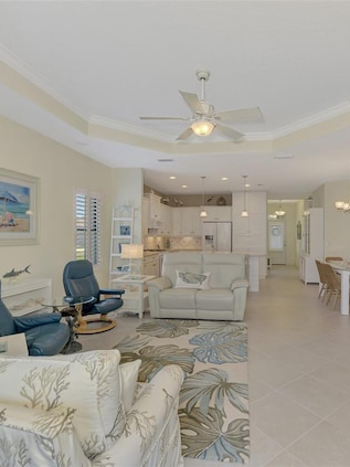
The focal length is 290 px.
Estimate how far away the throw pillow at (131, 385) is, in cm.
131.2
